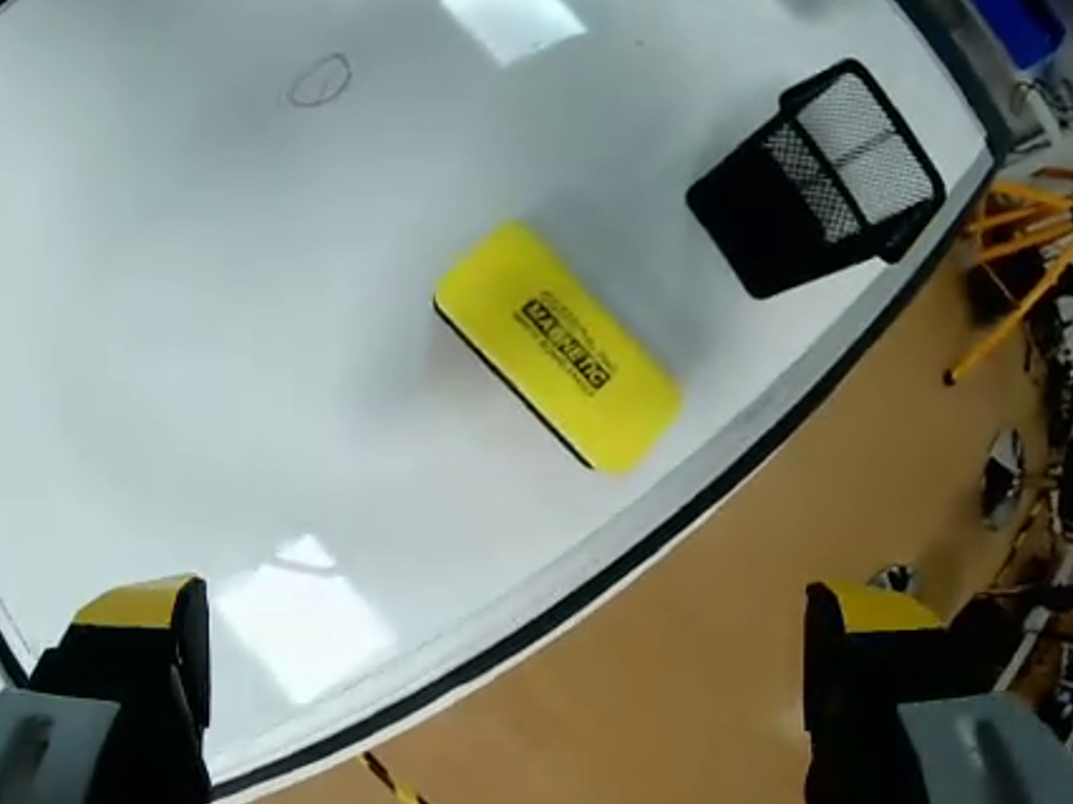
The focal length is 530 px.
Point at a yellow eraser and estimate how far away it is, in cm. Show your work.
Location: (512, 298)
Endpoints: (470, 254), (649, 445)
Size in the image = √((649 − 470)² + (445 − 254)²) = 262 px
True size ≈ 10.8 cm
Depth = focal length × true size ÷ size in the image = 530 × 10.8 ÷ 262 = 21.8 cm
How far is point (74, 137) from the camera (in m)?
0.215
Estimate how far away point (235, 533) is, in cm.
20.9
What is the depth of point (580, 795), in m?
0.940
